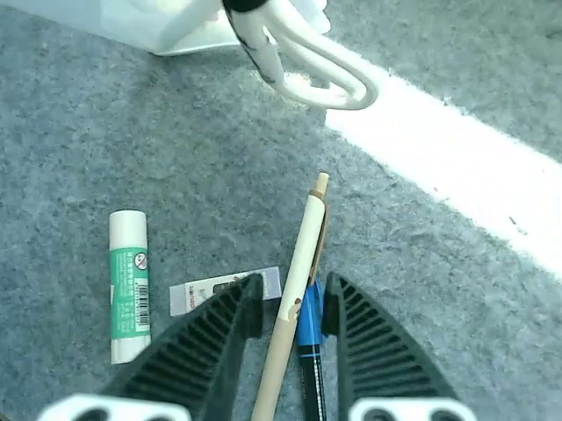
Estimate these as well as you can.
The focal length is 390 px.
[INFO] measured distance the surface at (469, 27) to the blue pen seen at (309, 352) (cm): 22.7
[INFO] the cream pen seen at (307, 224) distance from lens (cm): 20.3
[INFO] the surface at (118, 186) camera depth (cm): 25.0
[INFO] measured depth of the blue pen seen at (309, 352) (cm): 19.9
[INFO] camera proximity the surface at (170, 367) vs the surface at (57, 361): surface at (170, 367)
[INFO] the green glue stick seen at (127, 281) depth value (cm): 21.2
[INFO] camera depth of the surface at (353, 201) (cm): 22.9
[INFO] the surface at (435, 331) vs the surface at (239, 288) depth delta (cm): 8.4
